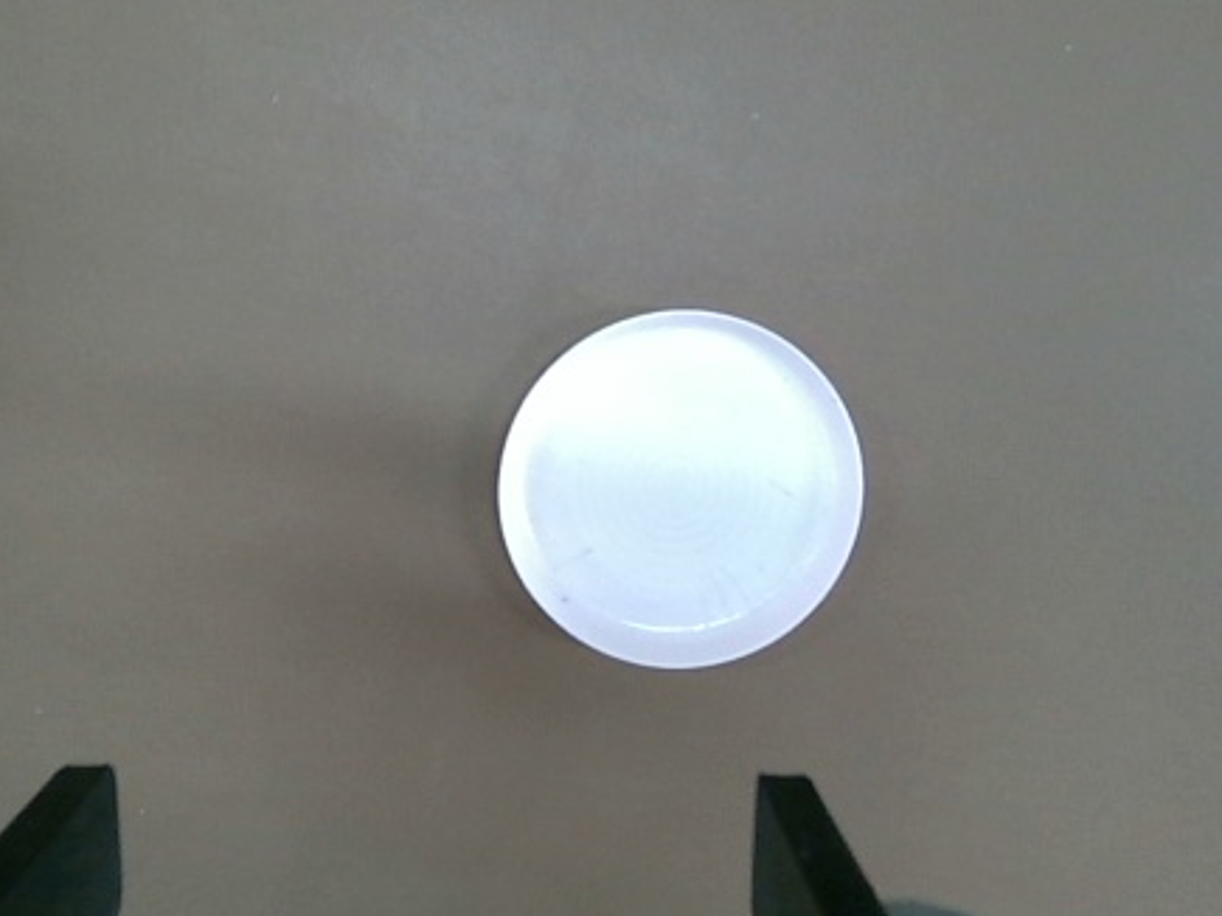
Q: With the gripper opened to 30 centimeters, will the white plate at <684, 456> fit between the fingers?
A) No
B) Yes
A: B
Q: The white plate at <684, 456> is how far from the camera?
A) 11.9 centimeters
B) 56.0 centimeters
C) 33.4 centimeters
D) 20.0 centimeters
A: B
